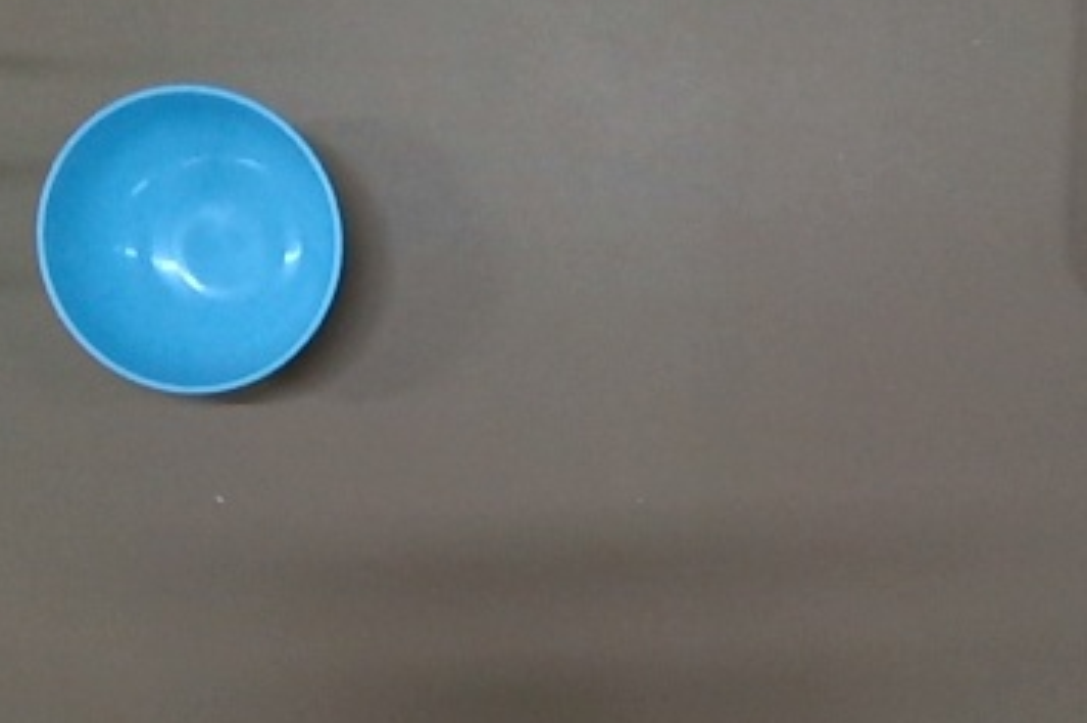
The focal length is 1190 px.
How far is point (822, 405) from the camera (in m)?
0.577
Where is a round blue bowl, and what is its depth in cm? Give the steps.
Pixel: (191, 231)
Edges: (189, 87), (189, 393)
Apparent size = 393 - 87 = 306 px
Physical size ≈ 13.5 cm
Distance from the camera = focal length * physical size / apparent size = 1190 * 13.5 / 306 = 52.5 cm
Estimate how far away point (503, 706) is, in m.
0.591
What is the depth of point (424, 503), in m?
0.580
